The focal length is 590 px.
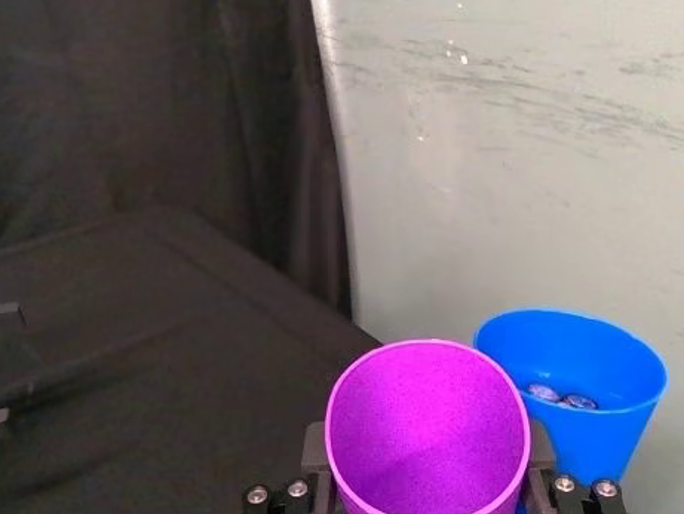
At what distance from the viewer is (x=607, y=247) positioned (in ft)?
1.930

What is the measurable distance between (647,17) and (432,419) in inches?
18.10

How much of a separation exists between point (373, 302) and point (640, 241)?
55.1 cm

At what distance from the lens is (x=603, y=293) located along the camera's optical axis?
0.612 metres

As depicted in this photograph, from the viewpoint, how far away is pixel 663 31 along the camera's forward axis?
46.9cm

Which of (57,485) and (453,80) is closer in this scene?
(57,485)

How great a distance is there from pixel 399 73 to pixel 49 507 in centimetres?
62.7

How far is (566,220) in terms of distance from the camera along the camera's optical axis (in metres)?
0.622

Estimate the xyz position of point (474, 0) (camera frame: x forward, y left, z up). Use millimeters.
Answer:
(632, -146, 282)

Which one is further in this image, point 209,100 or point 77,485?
point 209,100

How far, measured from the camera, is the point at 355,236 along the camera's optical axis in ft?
3.334

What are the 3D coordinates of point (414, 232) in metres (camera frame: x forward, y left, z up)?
(0.870, -0.110, 0.037)

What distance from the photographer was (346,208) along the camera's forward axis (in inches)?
38.85

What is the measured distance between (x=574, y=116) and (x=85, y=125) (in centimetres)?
58.9

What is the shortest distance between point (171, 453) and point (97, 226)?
17.74 inches

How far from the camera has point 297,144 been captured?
36.00 inches

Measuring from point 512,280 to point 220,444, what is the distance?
44.2 centimetres

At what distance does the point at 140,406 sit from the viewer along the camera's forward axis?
46.2 cm

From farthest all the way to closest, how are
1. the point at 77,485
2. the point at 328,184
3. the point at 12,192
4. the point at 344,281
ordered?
the point at 344,281 → the point at 328,184 → the point at 12,192 → the point at 77,485

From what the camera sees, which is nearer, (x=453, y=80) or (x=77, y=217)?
(x=453, y=80)

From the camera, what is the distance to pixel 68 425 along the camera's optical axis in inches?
17.73

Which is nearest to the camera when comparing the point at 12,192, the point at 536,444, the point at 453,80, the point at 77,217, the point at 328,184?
the point at 536,444

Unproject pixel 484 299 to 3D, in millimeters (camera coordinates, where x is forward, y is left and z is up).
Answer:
(786, -195, -58)
